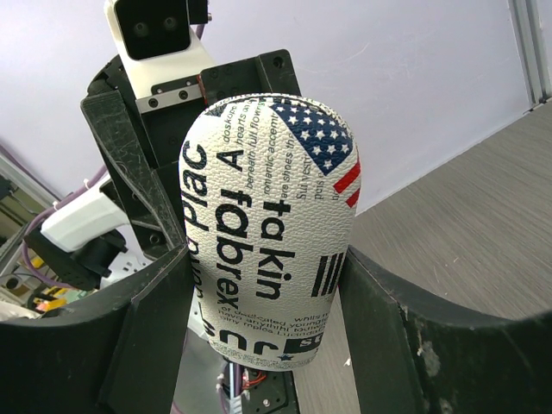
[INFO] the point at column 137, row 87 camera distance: 22cm
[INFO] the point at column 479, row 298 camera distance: 49cm
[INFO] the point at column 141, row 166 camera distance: 19cm
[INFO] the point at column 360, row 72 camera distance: 69cm
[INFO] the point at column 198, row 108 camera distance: 23cm
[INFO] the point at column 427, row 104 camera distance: 74cm
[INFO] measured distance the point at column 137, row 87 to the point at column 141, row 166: 6cm
